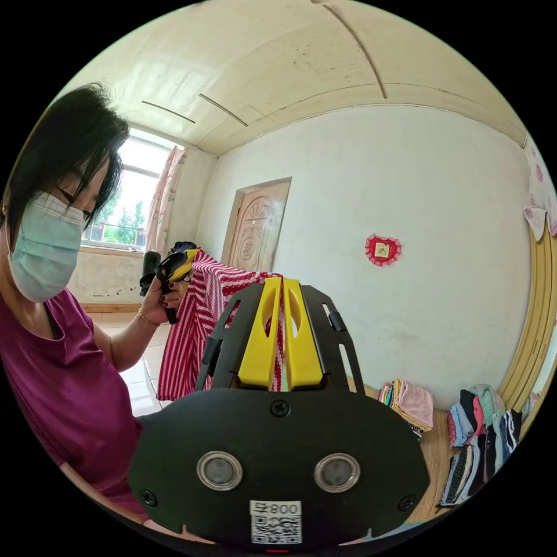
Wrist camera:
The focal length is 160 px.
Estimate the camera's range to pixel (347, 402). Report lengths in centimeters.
5
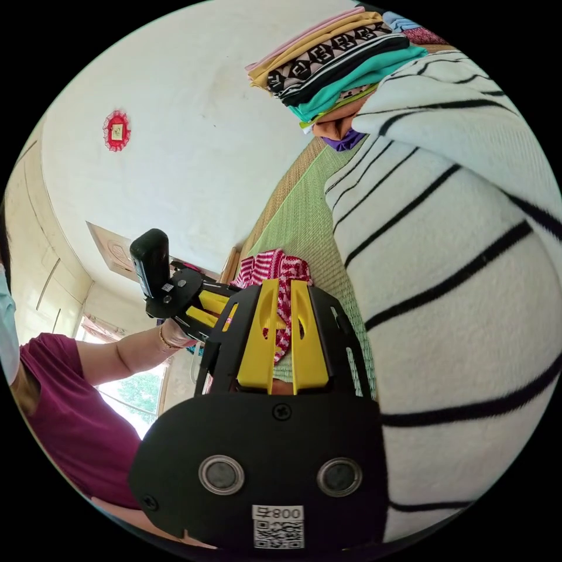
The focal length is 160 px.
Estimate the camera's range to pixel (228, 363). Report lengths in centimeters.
6
